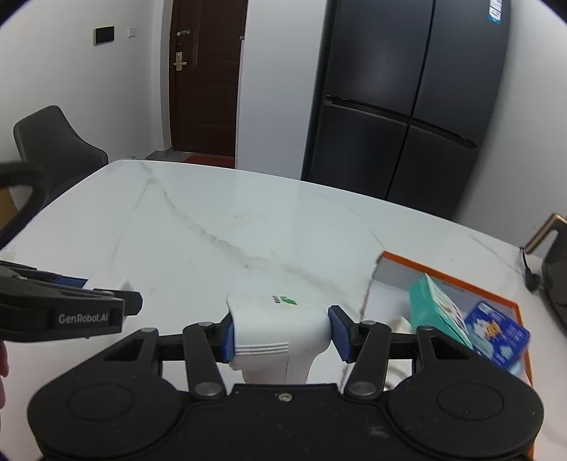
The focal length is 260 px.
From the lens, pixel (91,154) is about 1004 millimeters away.
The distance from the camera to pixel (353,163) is 1189 millimeters.
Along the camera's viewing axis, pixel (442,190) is 1150 millimeters out.
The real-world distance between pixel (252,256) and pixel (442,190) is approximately 1198 millimeters.
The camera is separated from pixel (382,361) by 69 millimeters.
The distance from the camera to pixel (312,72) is 941 millimeters.
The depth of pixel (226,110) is 1928 millimeters.
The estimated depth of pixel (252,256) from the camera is 349 millimeters.
